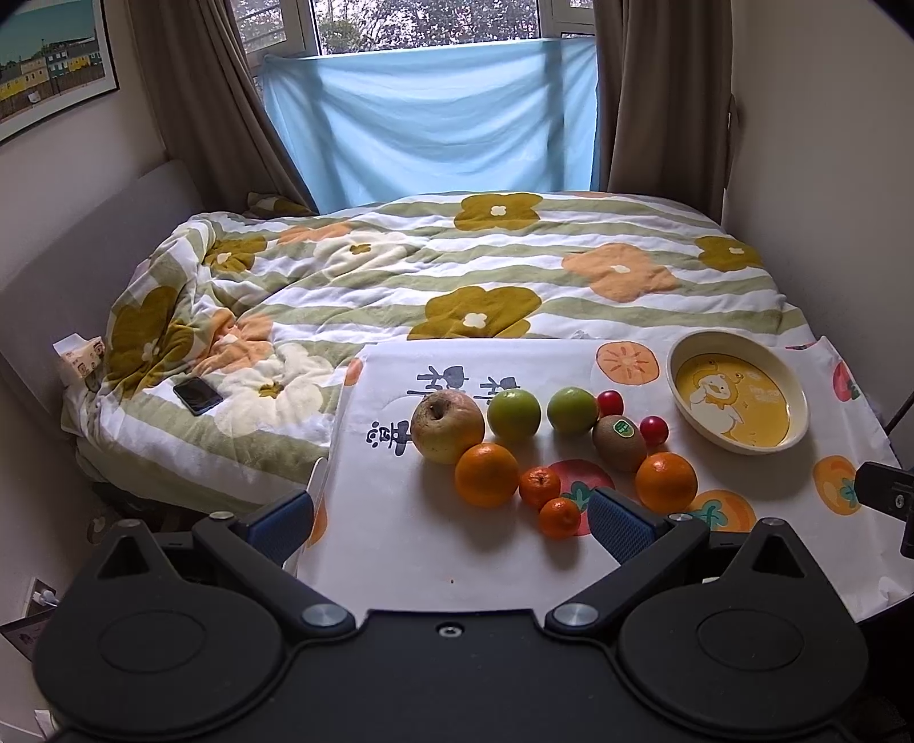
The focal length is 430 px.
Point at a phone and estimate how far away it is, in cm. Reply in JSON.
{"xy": [195, 393], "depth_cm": 84.7}
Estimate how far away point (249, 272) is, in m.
1.129
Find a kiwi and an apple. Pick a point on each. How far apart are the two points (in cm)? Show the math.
Kiwi: at (620, 444), depth ≈ 39.1 cm
Apple: at (449, 424), depth ≈ 39.7 cm
Gap in the image plane ≈ 16.8 cm
Depth gap = 39.7 − 39.1 = 0.6 cm
Distance = √(gap in the image plane² + depth gap²) = √(16.8² + 0.6²) = 16.8 cm
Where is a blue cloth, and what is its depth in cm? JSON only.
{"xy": [369, 127], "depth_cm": 145.1}
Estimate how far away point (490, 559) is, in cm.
36.0
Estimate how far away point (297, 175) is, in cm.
155.1
